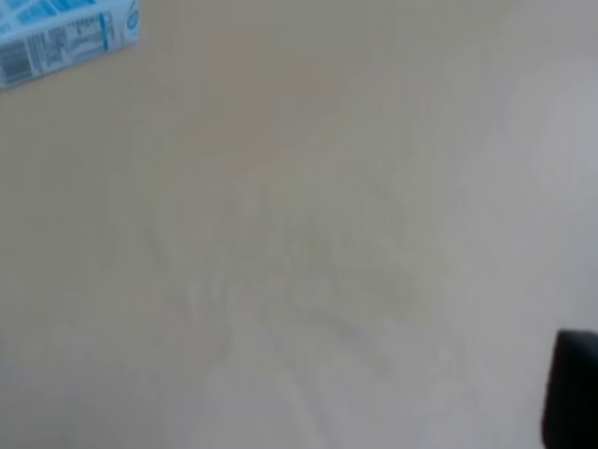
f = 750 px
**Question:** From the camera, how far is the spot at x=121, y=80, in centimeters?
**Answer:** 51.0 cm

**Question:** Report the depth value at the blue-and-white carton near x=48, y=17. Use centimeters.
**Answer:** 47.8 cm

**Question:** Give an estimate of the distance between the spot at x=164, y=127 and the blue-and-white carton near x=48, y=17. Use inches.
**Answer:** 3.9 in

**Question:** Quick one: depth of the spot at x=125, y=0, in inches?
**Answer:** 19.6 in

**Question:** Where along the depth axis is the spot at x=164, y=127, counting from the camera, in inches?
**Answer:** 19.3 in

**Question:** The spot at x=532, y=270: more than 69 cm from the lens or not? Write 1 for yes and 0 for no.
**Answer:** 0

